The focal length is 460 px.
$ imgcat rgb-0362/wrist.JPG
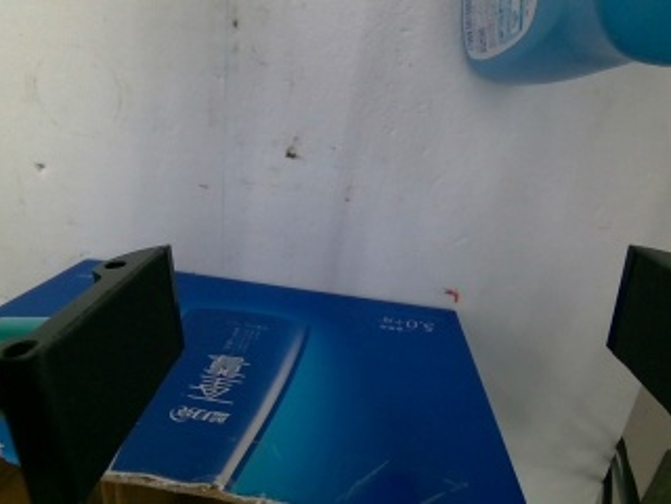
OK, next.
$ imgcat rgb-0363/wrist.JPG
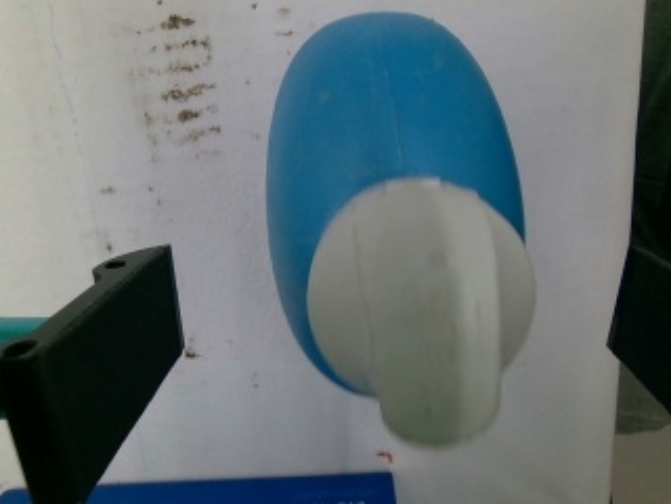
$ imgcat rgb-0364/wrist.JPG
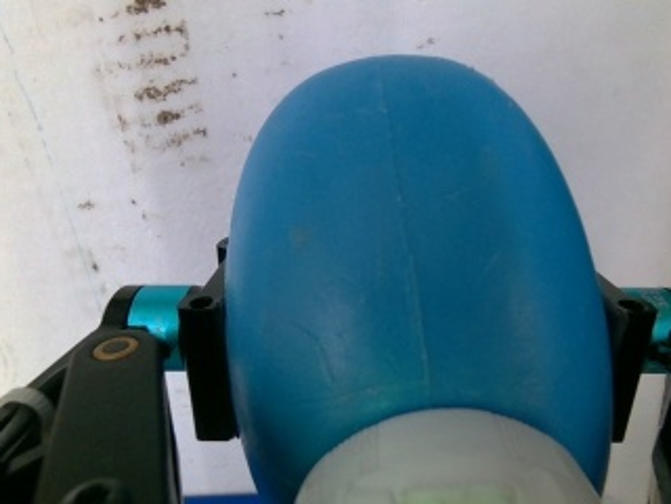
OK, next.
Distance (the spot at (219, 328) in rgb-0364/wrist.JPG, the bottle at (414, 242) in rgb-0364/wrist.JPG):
4.1 cm
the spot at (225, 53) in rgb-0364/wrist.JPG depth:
19.7 cm
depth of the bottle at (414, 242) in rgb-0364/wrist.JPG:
7.2 cm
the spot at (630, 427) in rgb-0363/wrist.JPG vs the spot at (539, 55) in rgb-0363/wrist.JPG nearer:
the spot at (539, 55) in rgb-0363/wrist.JPG
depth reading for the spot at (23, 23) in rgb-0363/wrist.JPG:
23.4 cm
